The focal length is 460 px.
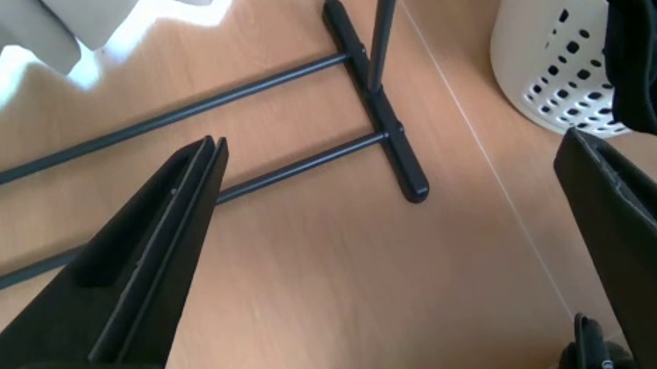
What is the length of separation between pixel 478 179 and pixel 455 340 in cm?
25.9

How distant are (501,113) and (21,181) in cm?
80.7

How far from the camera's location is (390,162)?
2.500 ft

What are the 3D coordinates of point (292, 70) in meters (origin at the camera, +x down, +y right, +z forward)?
(-0.198, -0.060, 0.794)

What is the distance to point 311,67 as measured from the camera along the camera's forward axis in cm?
79.4

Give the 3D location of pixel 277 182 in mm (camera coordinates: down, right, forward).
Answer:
(-4, -82, 758)

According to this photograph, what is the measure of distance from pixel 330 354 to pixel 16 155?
1.976 ft

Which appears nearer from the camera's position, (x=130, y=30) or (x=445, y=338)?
(x=445, y=338)

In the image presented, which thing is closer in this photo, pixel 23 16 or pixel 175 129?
pixel 23 16

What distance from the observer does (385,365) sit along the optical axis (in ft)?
2.214

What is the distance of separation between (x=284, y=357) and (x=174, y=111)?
0.432 meters

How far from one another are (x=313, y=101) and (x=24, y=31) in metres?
0.439

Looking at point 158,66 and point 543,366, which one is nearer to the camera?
point 543,366

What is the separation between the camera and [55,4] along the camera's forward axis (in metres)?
0.677

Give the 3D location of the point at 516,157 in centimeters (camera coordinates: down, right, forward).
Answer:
(-4.7, 32.1, 76.2)

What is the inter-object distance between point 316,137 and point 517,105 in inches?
13.76

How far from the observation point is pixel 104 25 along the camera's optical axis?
0.781 m

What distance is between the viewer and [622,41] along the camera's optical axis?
0.447 m

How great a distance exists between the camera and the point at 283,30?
0.840 metres

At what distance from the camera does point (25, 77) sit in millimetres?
818

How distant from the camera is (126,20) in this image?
84.2 cm
